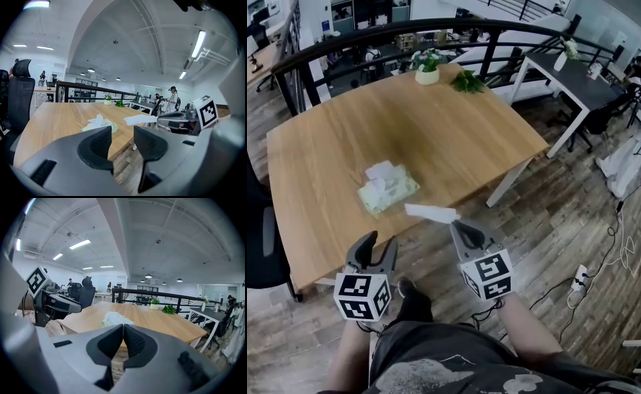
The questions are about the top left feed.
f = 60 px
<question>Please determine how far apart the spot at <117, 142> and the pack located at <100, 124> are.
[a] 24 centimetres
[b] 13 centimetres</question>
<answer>[b] 13 centimetres</answer>
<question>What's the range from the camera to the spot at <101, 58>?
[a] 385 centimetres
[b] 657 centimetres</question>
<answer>[a] 385 centimetres</answer>
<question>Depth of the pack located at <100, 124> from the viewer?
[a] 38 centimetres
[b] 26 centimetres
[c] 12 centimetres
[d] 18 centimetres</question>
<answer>[b] 26 centimetres</answer>
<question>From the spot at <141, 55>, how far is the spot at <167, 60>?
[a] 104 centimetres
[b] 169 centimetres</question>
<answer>[b] 169 centimetres</answer>
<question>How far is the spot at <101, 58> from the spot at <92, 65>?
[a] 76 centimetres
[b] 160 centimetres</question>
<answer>[b] 160 centimetres</answer>
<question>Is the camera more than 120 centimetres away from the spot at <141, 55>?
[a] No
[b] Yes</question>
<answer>[b] Yes</answer>
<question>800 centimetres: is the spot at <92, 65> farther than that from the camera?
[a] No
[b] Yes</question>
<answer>[a] No</answer>
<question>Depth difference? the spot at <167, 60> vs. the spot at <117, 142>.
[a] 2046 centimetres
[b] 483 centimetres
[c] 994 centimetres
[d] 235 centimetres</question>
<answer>[d] 235 centimetres</answer>
